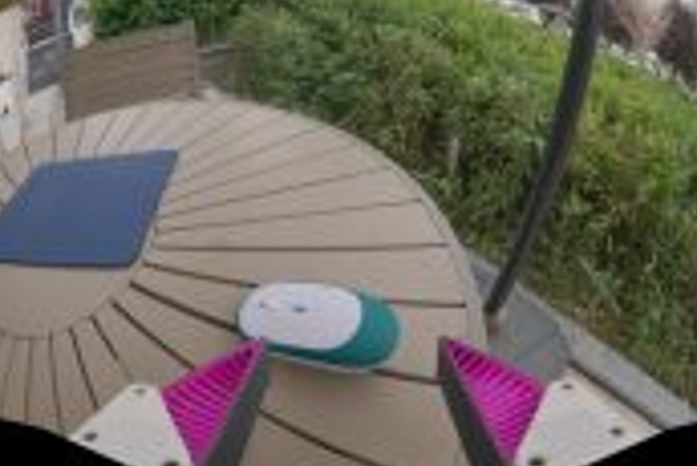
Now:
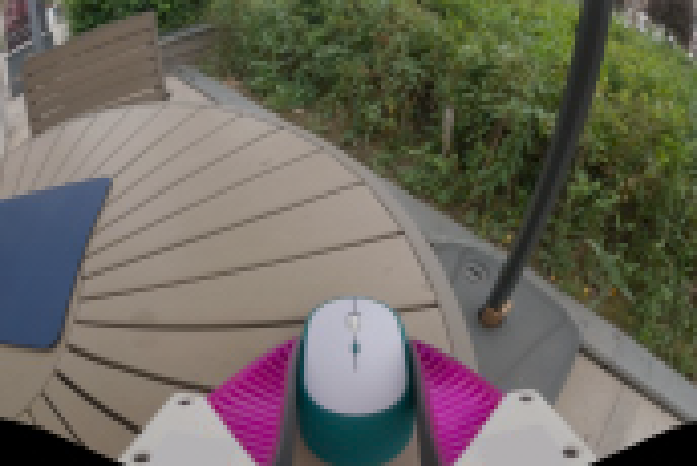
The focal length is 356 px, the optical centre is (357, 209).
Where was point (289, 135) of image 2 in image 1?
[330, 134]
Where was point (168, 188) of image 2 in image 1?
[232, 161]
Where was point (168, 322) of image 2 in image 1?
[242, 246]
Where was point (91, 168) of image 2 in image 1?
[154, 143]
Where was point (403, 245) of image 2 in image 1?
[421, 209]
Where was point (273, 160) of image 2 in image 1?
[318, 149]
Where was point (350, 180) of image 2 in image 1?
[382, 166]
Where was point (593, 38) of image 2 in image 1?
[580, 69]
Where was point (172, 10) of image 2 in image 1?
[195, 24]
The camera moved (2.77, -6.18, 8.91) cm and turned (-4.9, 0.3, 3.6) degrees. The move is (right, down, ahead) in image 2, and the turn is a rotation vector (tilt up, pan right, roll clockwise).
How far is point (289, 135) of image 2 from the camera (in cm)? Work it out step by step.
In image 1: (330, 134)
Lens distortion: small
Without the rotation = (330, 134) rotated by (4.9, -0.3, -3.6) degrees = (322, 103)
Parallax in x = 322 - 289 = 33 px
Pixels from centre = 322 - 357 = -35 px
Depth = (focal length * move right - pixels from centre * move ahead) / parallax = (356 * 2.77 - (-35) * 8.91) / 33 = (986.12 - (-311.85)) / 33 = 1297.97 / 33 = 39.3 cm
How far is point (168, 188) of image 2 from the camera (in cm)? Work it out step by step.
In image 1: (232, 161)
Lens distortion: too large to triangulate
Depth by eye ~ 31.2 cm
